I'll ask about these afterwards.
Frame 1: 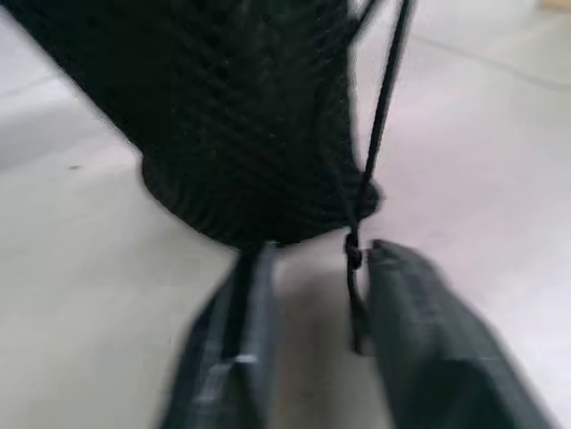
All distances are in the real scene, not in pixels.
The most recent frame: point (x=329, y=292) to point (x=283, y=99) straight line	5.3cm.
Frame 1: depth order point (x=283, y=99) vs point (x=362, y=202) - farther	Point (x=362, y=202).
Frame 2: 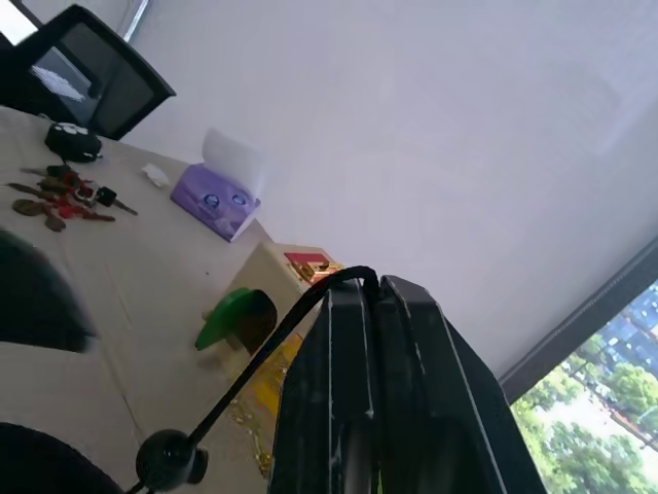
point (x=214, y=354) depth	39.5cm.
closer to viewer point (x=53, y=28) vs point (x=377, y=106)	Point (x=377, y=106).
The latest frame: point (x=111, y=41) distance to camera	94.1cm.
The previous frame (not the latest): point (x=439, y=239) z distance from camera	10.7cm.
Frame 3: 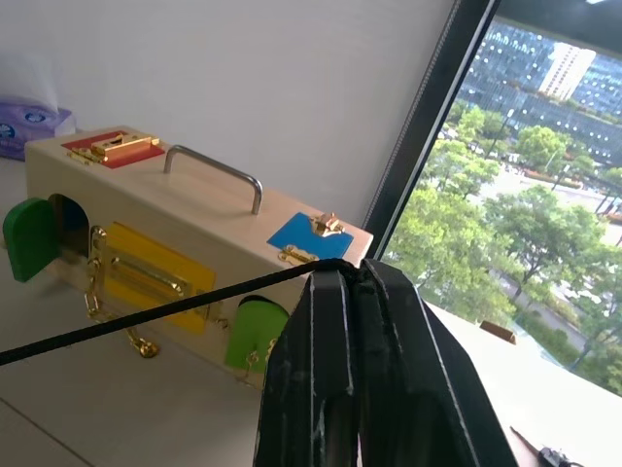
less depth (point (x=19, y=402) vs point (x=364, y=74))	Point (x=19, y=402).
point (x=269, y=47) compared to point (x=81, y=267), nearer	Point (x=81, y=267).
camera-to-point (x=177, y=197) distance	31.3cm.
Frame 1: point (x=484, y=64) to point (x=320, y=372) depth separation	10.2cm.
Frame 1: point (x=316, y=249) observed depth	11.0cm.
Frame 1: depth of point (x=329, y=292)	9.8cm.
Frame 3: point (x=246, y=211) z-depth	32.5cm.
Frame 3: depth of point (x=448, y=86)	57.6cm.
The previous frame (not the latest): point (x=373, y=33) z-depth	80.9cm.
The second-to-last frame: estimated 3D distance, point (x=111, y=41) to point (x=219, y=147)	59.3cm.
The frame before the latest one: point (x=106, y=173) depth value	56.3cm.
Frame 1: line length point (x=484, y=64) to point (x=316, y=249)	15.1cm.
